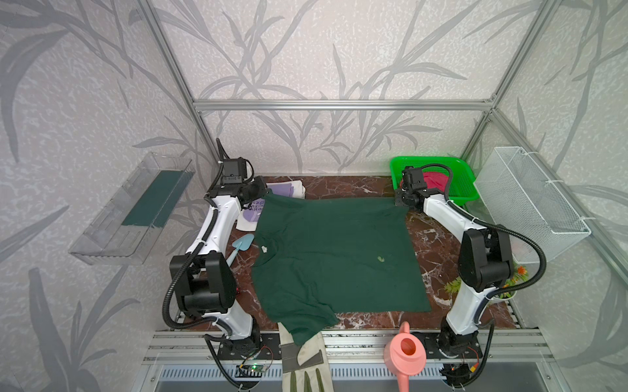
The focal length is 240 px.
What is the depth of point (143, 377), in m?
0.71
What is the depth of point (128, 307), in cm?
68.5
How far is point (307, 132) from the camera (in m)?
1.10
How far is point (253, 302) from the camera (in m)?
0.84
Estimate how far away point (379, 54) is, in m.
0.85
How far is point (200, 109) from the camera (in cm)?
96.9
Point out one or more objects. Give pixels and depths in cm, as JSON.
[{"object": "dark green t-shirt", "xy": [305, 277], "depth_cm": 89.1}, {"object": "beige gardening glove", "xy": [305, 367], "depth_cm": 71.3}, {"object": "aluminium frame", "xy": [163, 350], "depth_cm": 75.9}, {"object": "pink watering can", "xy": [405, 353], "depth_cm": 63.7}]
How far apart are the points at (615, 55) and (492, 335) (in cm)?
80.7
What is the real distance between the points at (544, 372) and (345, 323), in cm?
59.5
